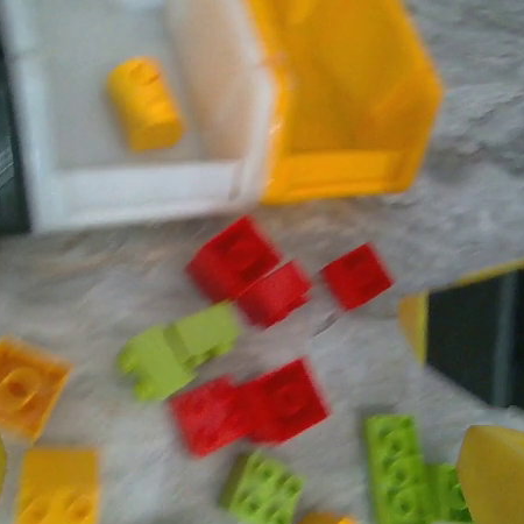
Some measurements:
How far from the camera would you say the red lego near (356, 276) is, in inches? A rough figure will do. 11 in
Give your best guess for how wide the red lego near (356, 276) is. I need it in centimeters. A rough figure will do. 4 cm
